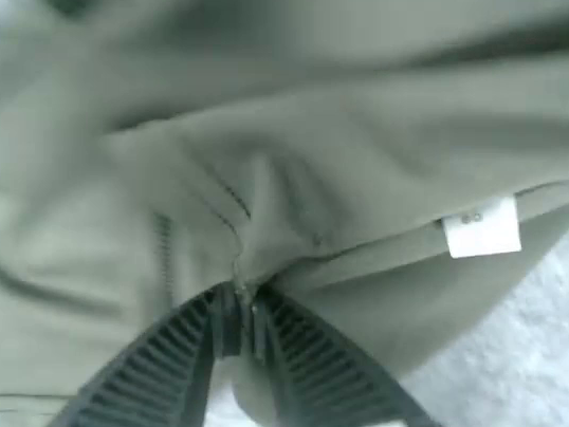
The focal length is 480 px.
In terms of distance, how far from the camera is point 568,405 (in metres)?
0.175

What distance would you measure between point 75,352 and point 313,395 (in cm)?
11.8

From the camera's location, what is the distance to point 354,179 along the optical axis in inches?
5.82

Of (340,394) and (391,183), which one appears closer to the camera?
(340,394)

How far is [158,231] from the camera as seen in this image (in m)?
0.162

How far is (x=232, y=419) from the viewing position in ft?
0.613

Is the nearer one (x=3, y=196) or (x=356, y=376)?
(x=356, y=376)

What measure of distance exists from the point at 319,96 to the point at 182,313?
0.249 feet

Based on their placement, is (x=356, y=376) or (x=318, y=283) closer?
(x=356, y=376)

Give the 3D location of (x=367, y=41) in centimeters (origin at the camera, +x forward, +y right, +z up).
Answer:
(14.3, 2.5, 5.1)

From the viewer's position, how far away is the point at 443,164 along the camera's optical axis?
0.143 meters

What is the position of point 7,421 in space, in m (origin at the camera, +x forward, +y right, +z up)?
(0.184, -0.108, -0.082)

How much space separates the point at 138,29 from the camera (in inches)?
5.78

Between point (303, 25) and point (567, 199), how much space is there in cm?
9.4

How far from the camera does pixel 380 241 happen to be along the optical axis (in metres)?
0.150

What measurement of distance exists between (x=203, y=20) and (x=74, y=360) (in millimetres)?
128

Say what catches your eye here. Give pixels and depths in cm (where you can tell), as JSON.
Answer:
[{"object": "small white label", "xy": [482, 227], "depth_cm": 14.8}, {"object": "olive fabric", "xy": [241, 293]}]

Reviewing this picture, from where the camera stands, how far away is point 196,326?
0.111 meters
